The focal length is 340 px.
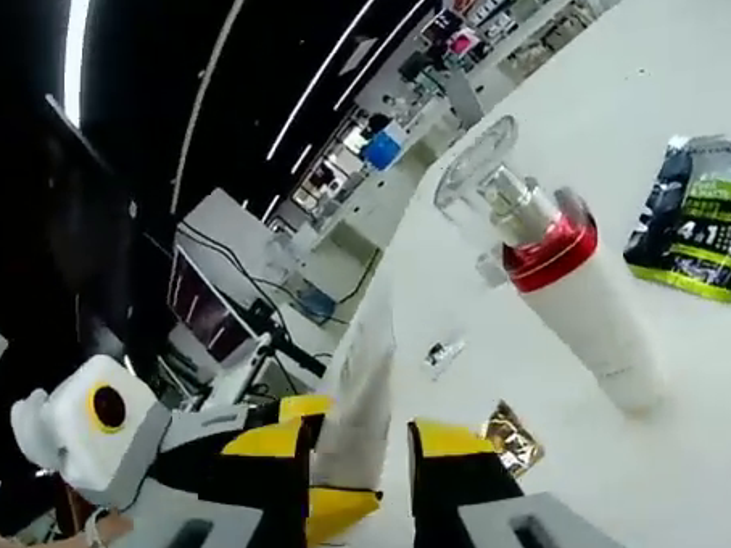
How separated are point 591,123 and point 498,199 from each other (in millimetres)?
414

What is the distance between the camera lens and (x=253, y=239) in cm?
462.3

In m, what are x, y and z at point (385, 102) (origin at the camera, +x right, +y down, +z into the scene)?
(0.341, -2.870, 5.166)

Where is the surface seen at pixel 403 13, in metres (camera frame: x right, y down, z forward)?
(0.627, -4.238, 4.319)

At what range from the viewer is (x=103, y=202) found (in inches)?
17.69

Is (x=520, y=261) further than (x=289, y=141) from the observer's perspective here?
No

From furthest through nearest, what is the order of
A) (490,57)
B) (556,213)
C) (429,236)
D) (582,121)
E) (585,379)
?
(490,57) → (429,236) → (582,121) → (585,379) → (556,213)

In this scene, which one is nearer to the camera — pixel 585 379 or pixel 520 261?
pixel 520 261

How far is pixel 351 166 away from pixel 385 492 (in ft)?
18.016

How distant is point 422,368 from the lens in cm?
36.6

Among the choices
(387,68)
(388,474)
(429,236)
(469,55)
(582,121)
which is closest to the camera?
(388,474)

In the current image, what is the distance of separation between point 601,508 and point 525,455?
0.236 ft

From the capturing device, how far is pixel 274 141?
5024 millimetres

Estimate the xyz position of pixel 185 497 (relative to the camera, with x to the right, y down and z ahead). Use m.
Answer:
(-0.089, 0.112, 0.125)

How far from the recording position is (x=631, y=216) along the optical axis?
0.717 feet

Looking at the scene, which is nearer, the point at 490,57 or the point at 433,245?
the point at 433,245

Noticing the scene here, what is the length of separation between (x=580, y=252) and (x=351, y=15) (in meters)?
4.987

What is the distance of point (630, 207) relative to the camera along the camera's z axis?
22.5 centimetres

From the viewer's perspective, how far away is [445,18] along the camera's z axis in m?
3.640

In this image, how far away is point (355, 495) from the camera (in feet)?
0.366

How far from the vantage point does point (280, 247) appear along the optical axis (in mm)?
4098

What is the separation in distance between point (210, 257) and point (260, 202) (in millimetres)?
1385

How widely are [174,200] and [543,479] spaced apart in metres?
4.818
